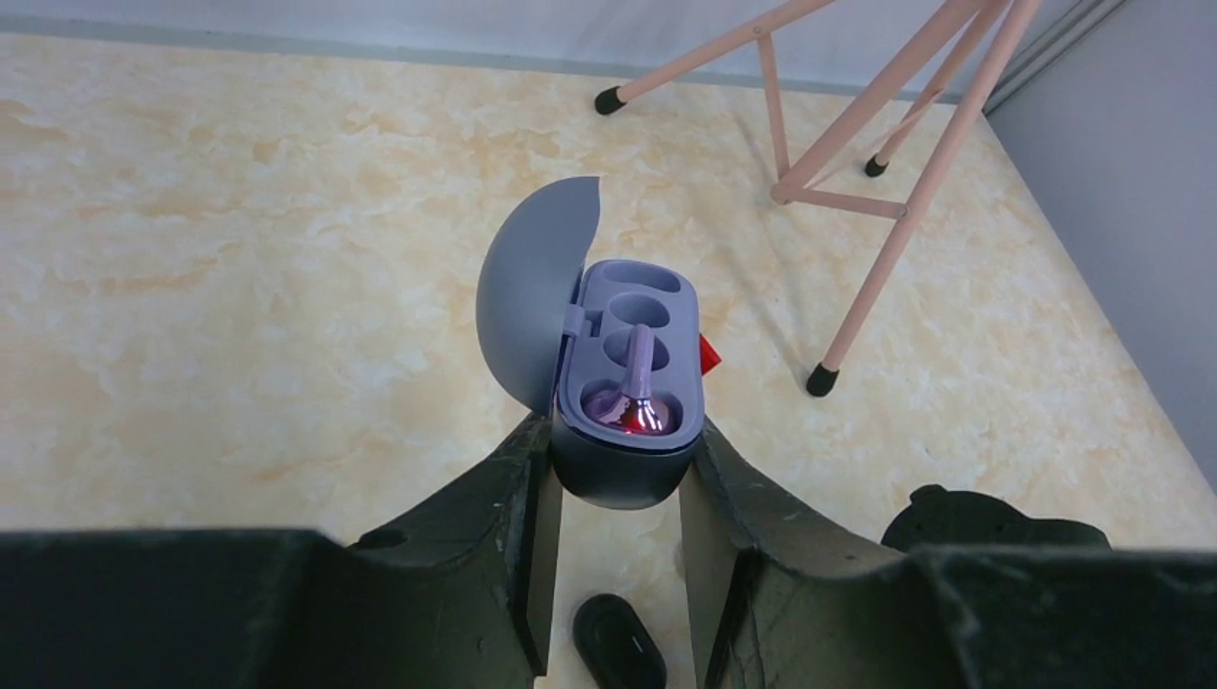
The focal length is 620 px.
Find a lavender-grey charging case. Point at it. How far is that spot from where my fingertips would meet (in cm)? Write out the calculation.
Where the fingertips would meet: at (618, 425), depth: about 14.9 cm
Lavender-grey charging case: at (560, 312), depth: about 11.5 cm
Forward = object depth - fingertip depth = 11.5 - 14.9 = -3.4 cm
Right of the fingertips: about -1.1 cm
Down from the fingertips: about -2.5 cm
Total distance = sqrt(forward^2 + right^2 + down^2) = sqrt((-3.4)^2 + (-1.1)^2 + (-2.5)^2) = 4.4 cm
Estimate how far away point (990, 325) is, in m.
0.632
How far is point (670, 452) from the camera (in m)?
0.106
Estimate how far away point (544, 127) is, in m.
0.518
